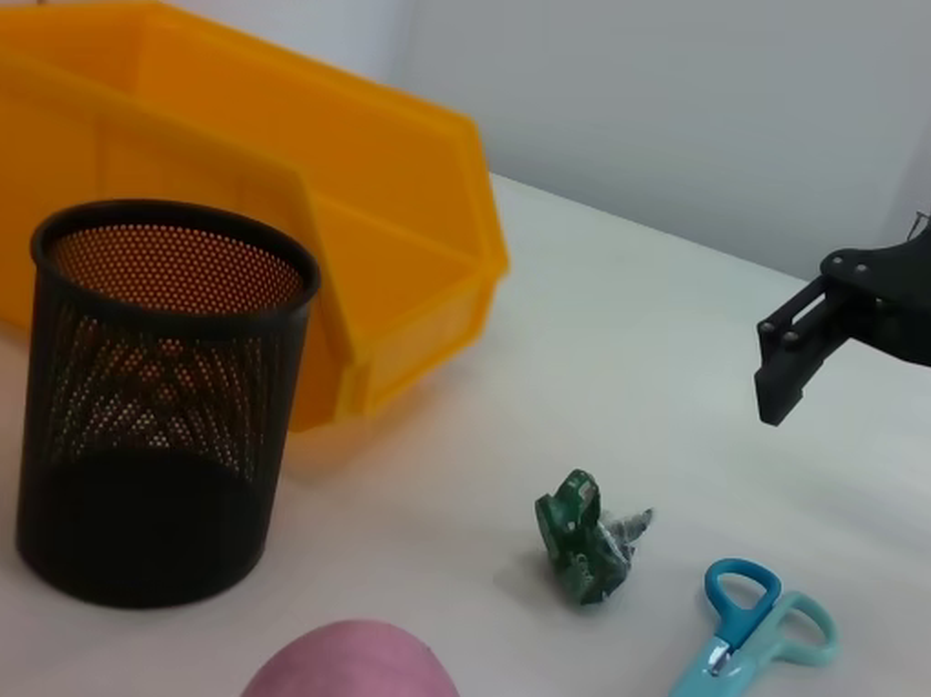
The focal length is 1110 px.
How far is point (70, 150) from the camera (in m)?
0.418
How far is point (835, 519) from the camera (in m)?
0.505
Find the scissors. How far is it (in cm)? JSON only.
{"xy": [747, 641], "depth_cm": 39.4}
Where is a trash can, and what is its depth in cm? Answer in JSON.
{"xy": [143, 398], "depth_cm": 31.3}
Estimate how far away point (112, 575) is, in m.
0.335
